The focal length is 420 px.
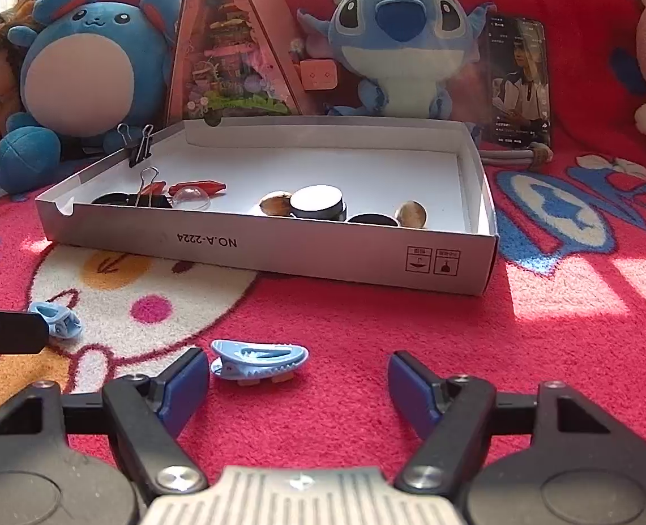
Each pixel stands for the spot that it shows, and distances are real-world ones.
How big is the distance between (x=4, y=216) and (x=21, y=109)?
9.45 inches

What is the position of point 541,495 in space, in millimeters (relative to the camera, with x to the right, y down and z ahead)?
(32, 33, 48)

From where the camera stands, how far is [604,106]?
0.406m

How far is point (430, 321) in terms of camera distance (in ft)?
0.643

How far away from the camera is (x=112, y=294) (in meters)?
0.218

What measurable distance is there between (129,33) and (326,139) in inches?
10.57

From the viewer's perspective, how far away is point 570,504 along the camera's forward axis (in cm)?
4.4

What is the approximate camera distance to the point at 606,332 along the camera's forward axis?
17.4cm

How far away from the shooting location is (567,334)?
17.8cm

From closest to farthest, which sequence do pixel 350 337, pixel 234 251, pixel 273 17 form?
pixel 350 337, pixel 234 251, pixel 273 17

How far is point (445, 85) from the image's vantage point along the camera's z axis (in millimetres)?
418

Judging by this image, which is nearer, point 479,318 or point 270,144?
point 479,318

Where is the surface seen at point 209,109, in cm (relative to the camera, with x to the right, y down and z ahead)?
(-12.8, -17.5, 44.6)

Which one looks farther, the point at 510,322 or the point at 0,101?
the point at 0,101

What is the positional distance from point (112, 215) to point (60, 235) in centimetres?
6.4

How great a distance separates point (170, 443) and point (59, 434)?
2.2 cm

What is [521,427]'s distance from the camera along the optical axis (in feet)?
0.280

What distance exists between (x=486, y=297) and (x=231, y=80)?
1.194ft

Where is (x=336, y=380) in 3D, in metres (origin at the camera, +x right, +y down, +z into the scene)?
(0.006, 0.048, 0.169)

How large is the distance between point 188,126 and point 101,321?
309 mm

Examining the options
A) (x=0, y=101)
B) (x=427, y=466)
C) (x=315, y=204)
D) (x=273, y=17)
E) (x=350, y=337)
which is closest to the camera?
(x=427, y=466)

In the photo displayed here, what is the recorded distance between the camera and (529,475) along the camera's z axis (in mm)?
53
